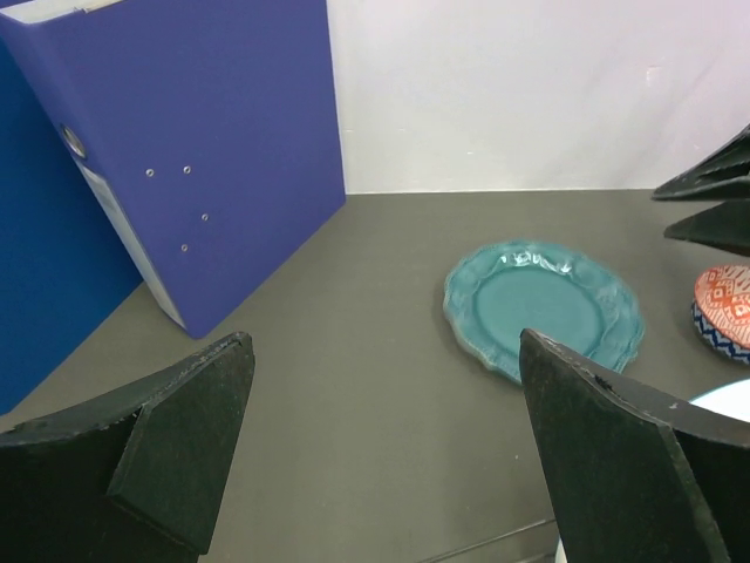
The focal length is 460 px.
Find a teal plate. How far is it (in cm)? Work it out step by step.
Location: (513, 286)
Opposite edges: (448, 319), (636, 298)
Size in pixels = √((636 - 448)² + (319 - 298)²) = 189 px
Real size ≈ 21.5 cm
Depth = focal length × real size / size in pixels = 460 × 21.5 / 189 = 52.3 cm
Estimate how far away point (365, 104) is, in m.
0.570
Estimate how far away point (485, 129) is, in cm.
59.8
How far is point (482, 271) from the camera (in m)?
0.531
